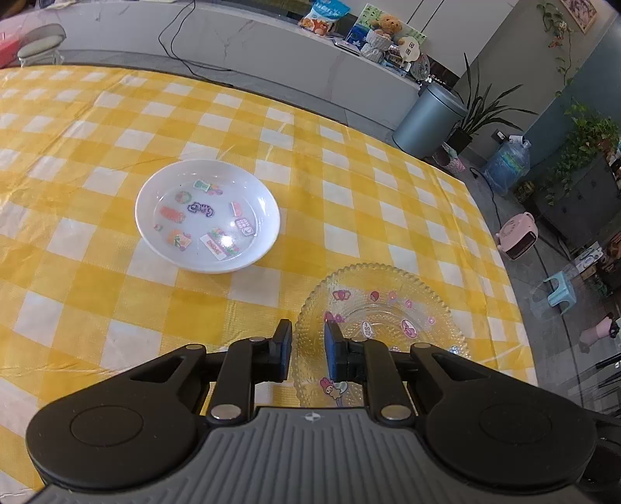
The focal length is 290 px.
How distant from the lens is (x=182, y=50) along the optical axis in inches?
41.78

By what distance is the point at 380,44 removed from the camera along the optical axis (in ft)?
3.856

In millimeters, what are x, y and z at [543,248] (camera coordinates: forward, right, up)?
(1760, 1839, 86)

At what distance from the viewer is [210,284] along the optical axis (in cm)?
16.5

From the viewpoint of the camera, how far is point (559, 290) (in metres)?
1.250

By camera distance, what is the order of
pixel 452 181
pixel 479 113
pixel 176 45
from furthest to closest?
1. pixel 479 113
2. pixel 176 45
3. pixel 452 181

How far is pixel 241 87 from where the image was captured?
112.8 centimetres

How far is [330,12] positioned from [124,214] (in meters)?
1.568

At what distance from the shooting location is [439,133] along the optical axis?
1.265 meters

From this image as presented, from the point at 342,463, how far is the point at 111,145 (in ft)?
0.852

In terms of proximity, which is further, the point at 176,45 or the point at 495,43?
the point at 495,43

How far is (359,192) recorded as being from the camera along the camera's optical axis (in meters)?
0.278

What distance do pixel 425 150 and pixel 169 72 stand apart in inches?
51.96

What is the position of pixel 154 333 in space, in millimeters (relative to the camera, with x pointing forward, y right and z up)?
(135, -84, -40)

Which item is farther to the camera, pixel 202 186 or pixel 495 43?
pixel 495 43

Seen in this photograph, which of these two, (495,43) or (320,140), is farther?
(495,43)

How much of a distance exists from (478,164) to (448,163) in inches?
28.11

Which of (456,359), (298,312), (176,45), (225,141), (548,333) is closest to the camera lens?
(456,359)

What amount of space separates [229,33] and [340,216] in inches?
53.87

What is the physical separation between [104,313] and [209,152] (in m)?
0.159

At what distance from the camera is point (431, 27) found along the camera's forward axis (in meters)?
1.141

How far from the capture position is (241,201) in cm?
20.3

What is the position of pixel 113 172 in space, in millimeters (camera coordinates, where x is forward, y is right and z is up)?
(175, -150, 65)
